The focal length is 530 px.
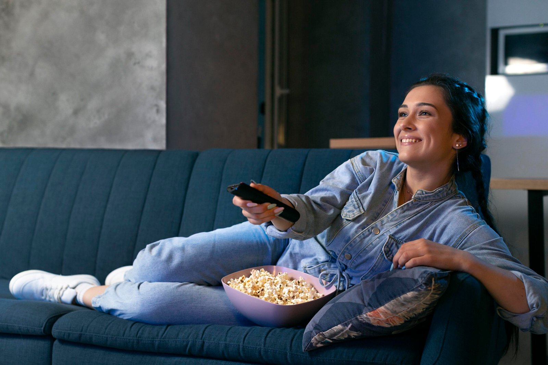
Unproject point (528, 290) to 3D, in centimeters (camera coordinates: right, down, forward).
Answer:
(55, 23, 114)

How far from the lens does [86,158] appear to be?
7.80 ft

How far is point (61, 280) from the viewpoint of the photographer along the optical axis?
1864 mm

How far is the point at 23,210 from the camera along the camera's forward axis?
235cm

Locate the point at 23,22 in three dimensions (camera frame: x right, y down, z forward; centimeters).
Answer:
(-157, -100, 331)

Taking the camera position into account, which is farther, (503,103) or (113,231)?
(503,103)

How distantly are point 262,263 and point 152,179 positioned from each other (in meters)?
0.78

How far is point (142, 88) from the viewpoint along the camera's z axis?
3045mm

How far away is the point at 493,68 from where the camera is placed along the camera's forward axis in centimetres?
373

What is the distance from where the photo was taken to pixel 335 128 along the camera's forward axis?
5094mm

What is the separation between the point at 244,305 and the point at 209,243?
0.29 metres

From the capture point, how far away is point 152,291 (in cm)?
151

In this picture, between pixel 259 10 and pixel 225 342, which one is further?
pixel 259 10

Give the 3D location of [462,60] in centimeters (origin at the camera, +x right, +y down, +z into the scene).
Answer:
(177, -115, 497)

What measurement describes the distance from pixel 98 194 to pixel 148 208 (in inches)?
10.3

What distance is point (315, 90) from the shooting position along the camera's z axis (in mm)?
5180

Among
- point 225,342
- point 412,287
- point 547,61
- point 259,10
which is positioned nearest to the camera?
point 412,287

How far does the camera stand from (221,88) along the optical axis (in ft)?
12.4

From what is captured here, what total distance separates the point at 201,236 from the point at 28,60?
2313mm

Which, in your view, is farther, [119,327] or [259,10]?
[259,10]

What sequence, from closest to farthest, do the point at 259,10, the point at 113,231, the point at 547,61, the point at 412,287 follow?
1. the point at 412,287
2. the point at 113,231
3. the point at 547,61
4. the point at 259,10

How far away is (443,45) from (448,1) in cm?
41

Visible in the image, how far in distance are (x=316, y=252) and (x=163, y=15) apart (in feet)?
6.43
